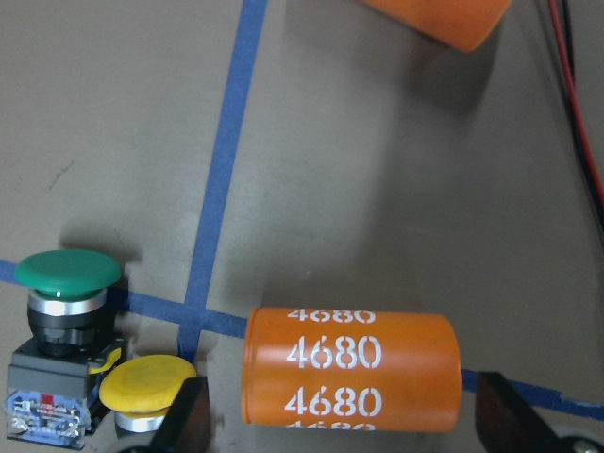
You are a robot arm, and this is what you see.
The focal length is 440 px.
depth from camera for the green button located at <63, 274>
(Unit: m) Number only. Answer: 0.169
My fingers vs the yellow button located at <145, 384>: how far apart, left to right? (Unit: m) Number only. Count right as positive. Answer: -0.077
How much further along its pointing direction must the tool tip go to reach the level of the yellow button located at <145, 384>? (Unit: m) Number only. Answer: 0.016
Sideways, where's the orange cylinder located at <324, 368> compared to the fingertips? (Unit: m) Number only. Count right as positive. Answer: -0.005
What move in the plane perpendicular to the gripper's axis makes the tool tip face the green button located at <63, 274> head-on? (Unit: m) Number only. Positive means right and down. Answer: (-0.106, -0.038)
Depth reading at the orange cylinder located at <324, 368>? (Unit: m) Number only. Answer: 0.159
